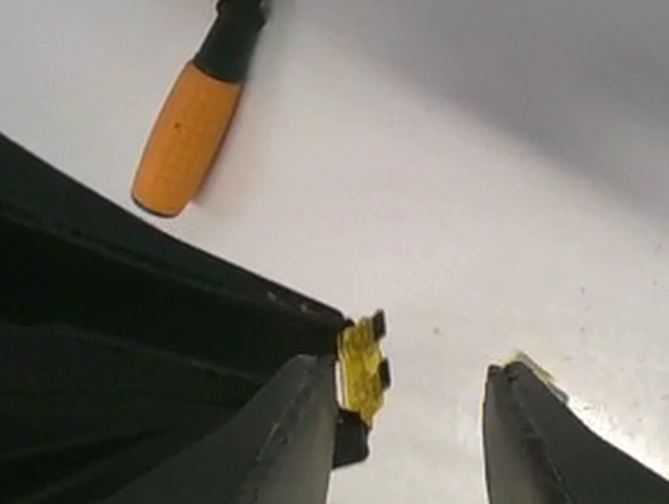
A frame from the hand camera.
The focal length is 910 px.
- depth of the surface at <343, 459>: 16 cm
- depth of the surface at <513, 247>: 24 cm
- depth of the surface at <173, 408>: 14 cm
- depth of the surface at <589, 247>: 22 cm
